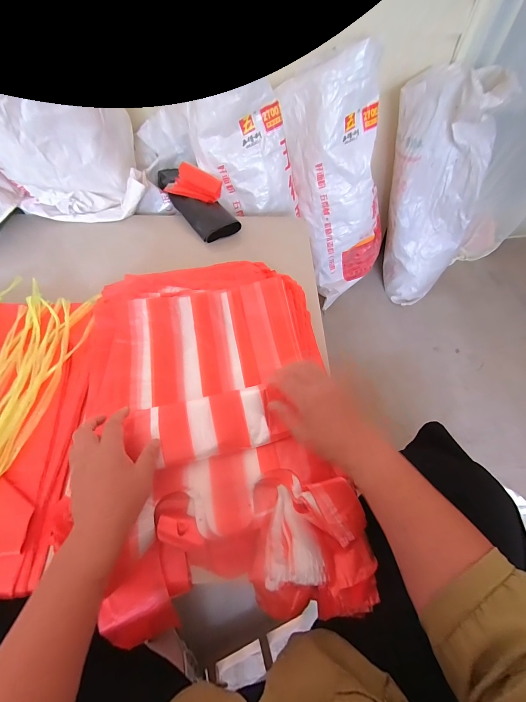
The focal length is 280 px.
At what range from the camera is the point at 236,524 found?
0.369 m

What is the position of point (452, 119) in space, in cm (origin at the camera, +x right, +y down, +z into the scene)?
(49.6, -60.3, 74.5)

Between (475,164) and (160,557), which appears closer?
(160,557)

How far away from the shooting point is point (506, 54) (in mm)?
931

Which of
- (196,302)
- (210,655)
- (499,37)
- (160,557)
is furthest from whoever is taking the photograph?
(499,37)

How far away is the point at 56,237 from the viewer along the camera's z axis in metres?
0.723

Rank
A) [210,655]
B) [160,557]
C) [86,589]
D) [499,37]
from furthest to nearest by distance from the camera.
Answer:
[499,37] > [210,655] > [160,557] > [86,589]

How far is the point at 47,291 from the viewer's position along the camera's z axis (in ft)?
2.039

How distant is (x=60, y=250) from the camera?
0.703 meters

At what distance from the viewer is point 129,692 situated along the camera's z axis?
36.5 centimetres

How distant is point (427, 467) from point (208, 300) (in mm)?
468

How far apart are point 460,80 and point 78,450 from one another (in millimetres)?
1111

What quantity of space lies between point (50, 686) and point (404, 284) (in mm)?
1284

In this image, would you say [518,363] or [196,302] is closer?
[196,302]

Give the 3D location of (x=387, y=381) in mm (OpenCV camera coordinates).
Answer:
(483, 119, 1104)

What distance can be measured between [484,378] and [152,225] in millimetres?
1225

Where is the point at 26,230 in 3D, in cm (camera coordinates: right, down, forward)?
(-59.3, -30.2, 71.6)

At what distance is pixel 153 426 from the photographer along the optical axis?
0.411 metres

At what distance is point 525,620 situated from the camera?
0.243 m

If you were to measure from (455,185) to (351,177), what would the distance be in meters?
0.330

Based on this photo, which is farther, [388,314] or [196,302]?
[388,314]

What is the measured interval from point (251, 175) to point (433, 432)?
2.482ft

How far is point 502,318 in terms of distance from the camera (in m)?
1.150
